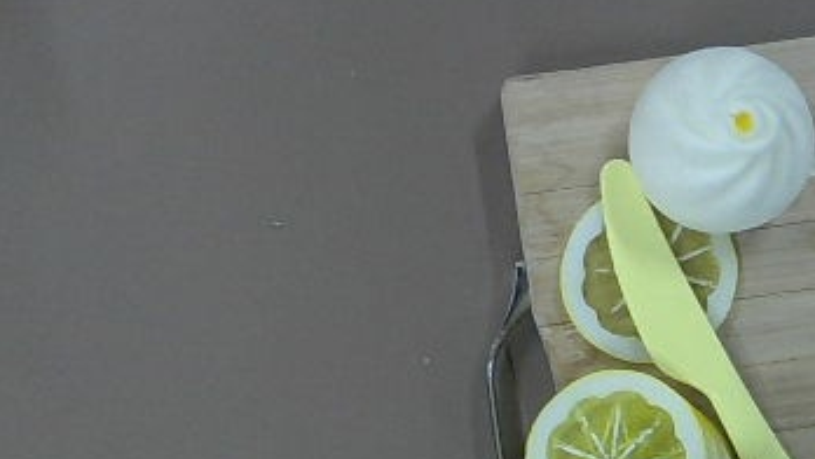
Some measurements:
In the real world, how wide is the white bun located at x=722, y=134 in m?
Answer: 0.058 m
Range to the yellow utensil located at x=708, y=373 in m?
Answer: 0.351 m
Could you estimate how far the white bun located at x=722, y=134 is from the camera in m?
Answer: 0.330 m
